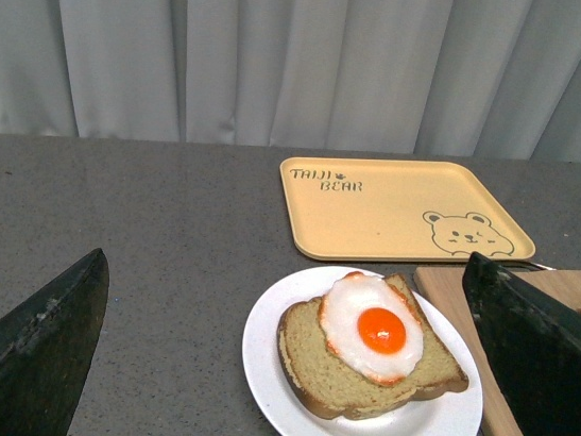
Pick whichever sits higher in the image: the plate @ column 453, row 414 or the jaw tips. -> the jaw tips
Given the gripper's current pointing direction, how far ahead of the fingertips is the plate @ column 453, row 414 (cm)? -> 11.8
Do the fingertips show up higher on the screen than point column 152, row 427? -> yes
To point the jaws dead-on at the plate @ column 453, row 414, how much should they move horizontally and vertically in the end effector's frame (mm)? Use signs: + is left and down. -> -155, 254
